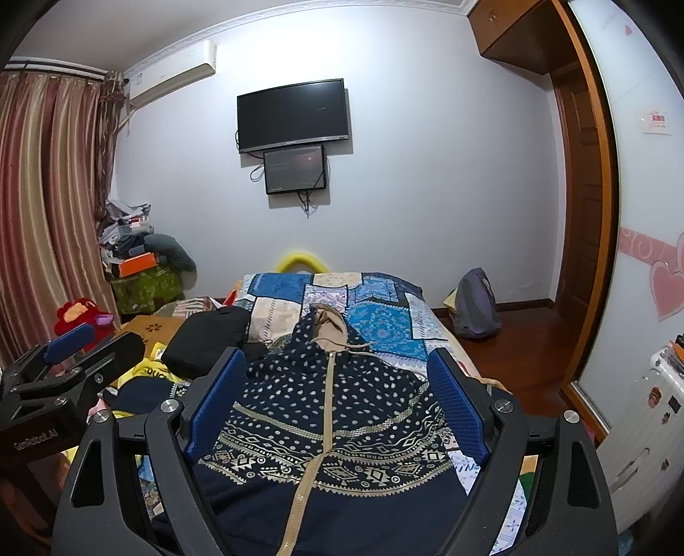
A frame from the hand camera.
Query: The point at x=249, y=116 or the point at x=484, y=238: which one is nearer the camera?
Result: The point at x=249, y=116 and the point at x=484, y=238 differ in depth, and the closer of them is the point at x=249, y=116.
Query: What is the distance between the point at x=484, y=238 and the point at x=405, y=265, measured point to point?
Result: The 3D distance between the point at x=484, y=238 and the point at x=405, y=265 comes to 2.1 ft.
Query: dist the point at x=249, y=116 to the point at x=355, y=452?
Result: A straight line from the point at x=249, y=116 to the point at x=355, y=452 would be 6.0 ft long.
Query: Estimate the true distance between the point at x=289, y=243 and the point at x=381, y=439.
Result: As the crow flies, the point at x=289, y=243 to the point at x=381, y=439 is 5.0 ft.
